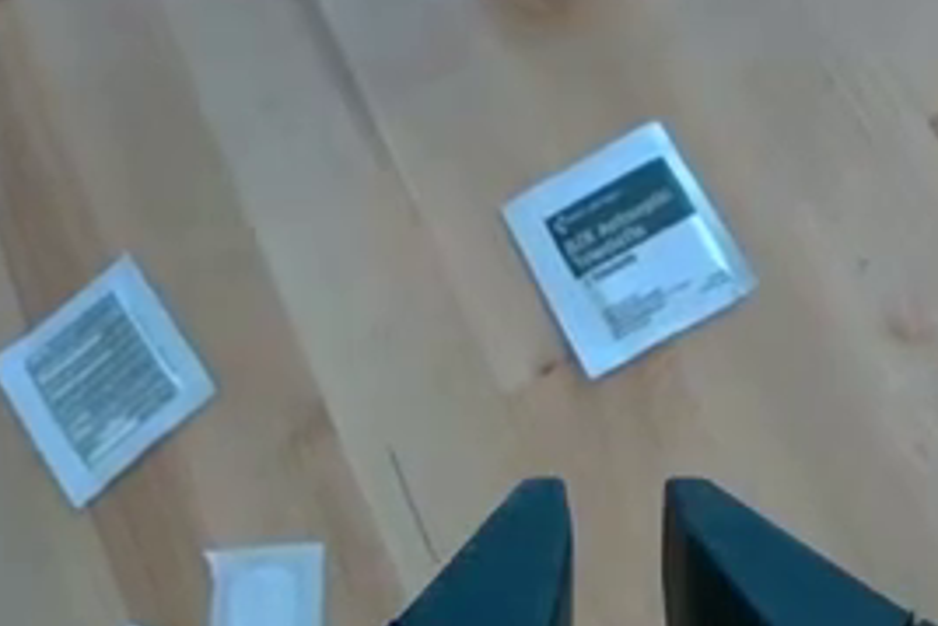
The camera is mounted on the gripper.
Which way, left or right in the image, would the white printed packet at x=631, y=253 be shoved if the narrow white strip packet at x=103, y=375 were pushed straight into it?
right

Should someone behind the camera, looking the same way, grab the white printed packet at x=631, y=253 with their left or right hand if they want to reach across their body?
left

